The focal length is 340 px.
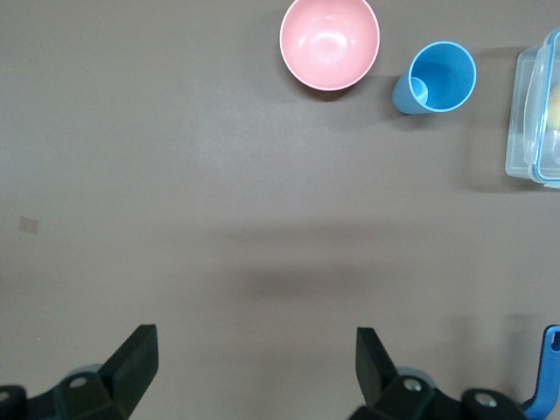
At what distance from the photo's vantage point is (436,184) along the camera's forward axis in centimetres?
53.4

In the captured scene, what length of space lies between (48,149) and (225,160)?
0.913 feet

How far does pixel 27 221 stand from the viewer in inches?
21.26

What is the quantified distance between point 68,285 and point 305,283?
391mm

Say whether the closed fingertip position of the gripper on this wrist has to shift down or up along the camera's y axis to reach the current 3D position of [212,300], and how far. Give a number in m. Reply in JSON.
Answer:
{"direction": "down", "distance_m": 0.087}

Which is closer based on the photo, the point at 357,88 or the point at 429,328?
the point at 357,88

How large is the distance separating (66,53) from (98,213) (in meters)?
0.246

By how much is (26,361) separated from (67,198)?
0.965ft

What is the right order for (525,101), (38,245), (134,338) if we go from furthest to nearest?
(38,245) → (525,101) → (134,338)

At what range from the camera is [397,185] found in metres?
0.535

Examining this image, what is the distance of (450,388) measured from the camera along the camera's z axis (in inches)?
22.81

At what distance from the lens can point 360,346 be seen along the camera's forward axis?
140mm

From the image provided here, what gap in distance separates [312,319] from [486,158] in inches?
14.92

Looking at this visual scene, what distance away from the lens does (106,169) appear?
0.530 metres

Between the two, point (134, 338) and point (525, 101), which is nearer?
point (134, 338)

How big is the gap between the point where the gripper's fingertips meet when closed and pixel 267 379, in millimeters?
471

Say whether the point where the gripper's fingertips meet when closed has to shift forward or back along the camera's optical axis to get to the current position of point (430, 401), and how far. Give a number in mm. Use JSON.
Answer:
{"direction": "back", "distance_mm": 66}

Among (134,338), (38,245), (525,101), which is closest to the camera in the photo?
(134,338)

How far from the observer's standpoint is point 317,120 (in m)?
0.522

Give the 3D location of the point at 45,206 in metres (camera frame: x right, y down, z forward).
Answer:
(-0.380, -0.008, 0.537)

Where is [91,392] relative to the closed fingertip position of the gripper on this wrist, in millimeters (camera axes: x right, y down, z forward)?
(-47, -5, -62)

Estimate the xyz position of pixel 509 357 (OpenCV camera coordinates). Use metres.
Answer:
(0.388, 0.250, 0.572)

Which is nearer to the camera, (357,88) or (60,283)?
(357,88)

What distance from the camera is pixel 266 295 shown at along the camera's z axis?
557 millimetres

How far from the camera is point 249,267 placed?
550 mm

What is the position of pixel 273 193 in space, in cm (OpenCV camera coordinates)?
(-1.4, -2.8, 53.5)

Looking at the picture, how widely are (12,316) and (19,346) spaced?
0.174ft
